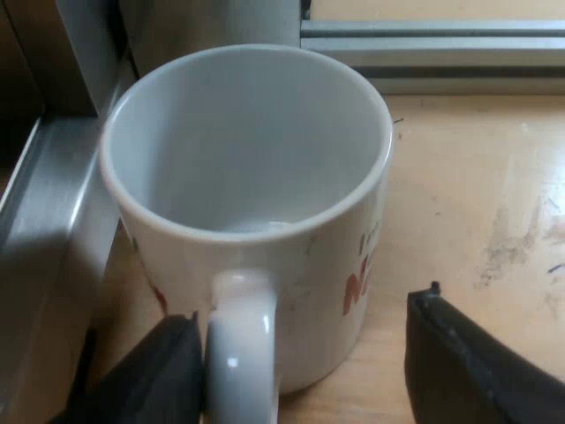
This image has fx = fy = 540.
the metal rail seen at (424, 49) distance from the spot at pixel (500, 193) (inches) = 3.5
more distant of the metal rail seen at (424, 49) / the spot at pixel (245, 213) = metal rail seen at (424, 49)
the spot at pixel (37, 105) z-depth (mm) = 218
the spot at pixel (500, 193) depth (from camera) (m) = 0.267
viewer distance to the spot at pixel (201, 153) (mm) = 198
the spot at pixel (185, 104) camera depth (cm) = 18.0
